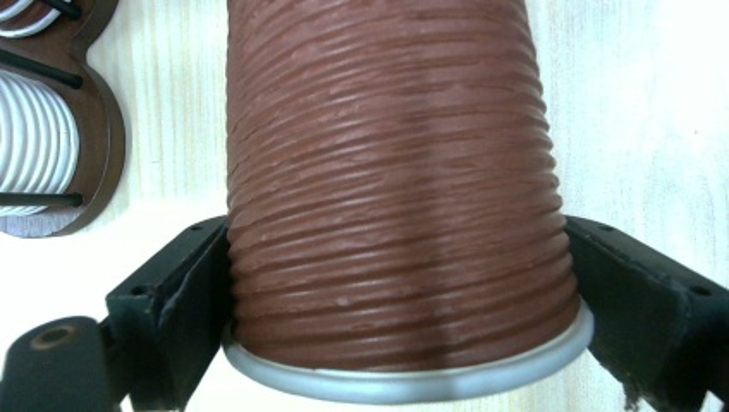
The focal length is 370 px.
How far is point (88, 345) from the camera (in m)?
0.06
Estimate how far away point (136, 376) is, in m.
0.06
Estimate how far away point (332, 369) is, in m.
0.06
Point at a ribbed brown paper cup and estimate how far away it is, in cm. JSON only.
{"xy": [403, 277], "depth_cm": 5.8}
